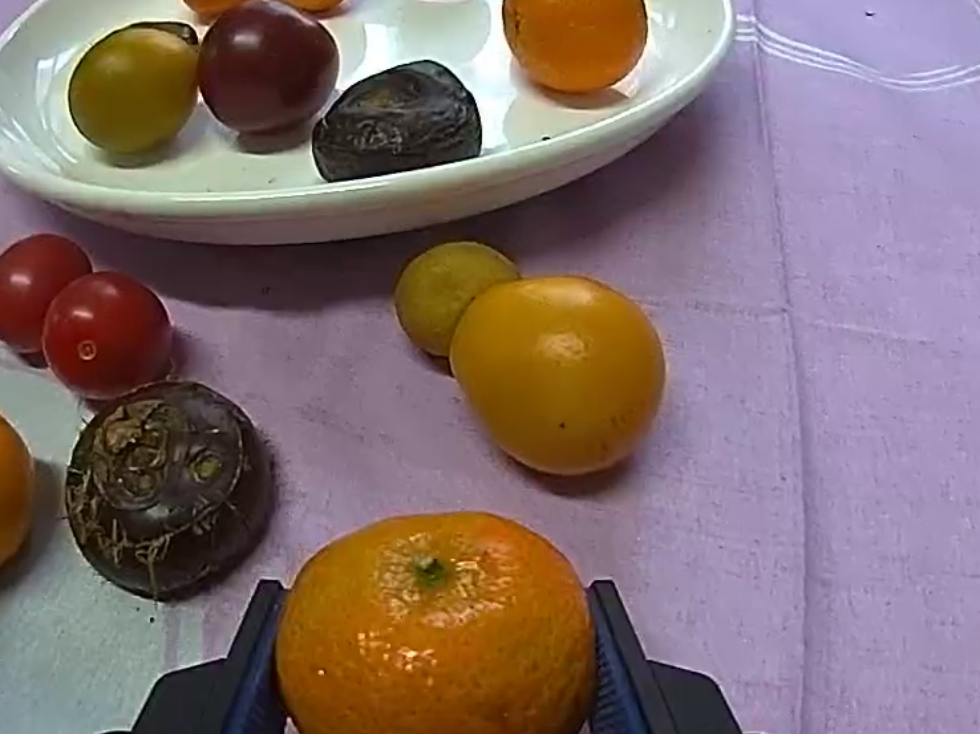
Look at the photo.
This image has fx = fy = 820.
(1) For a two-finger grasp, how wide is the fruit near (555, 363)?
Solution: 36 mm
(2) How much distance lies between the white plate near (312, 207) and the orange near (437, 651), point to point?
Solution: 104 mm
